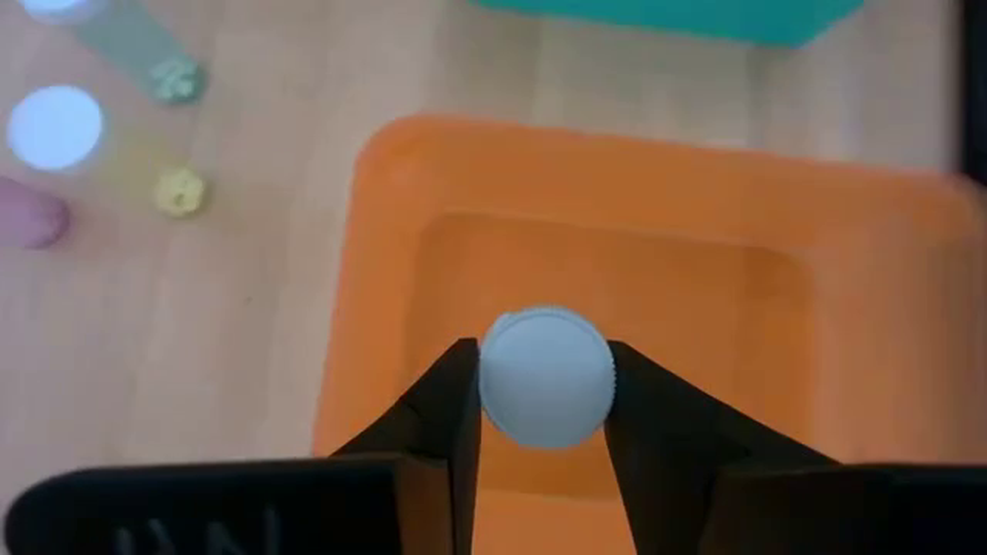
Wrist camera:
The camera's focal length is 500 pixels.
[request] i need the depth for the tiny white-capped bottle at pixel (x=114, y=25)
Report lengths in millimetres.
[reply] about 167 mm
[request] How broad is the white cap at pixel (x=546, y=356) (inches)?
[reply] about 1.0 in
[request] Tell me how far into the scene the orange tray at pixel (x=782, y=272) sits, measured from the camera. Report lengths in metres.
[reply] about 0.214 m
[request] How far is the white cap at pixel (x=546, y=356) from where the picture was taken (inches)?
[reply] about 3.6 in
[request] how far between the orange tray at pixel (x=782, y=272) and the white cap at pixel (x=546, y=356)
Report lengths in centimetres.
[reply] about 16.8 cm
